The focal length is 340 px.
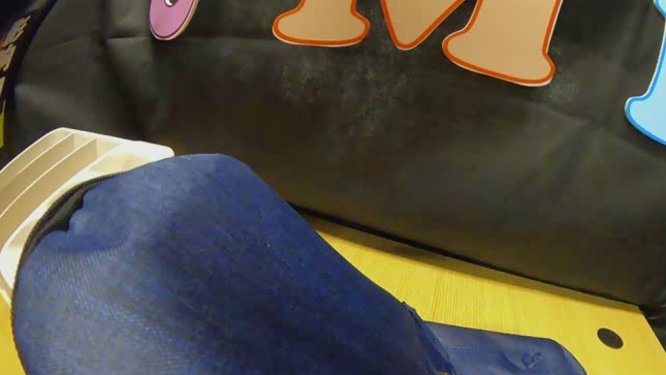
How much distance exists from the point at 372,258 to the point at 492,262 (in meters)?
0.186

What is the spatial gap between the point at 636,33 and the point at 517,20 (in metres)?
0.178

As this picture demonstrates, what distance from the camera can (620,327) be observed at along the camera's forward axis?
0.338 metres

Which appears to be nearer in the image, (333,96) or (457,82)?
(457,82)

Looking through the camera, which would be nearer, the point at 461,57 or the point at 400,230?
the point at 461,57

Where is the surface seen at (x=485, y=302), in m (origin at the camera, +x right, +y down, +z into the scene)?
(0.207, 0.180, 0.396)

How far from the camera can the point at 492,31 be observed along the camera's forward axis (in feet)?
1.078

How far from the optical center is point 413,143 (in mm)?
417

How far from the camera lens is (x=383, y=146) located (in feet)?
1.418

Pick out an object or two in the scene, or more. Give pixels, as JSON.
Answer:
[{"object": "bookshelf", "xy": [38, 178]}]

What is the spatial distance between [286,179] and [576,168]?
0.416 metres

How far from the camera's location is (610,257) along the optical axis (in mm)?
374

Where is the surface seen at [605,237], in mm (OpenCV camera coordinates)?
(402, 72, 367)

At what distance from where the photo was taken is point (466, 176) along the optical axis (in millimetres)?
411

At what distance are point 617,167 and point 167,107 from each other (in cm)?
71.3

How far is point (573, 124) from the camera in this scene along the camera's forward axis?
33.7cm

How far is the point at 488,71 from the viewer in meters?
0.352

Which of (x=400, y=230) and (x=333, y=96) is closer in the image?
(x=333, y=96)
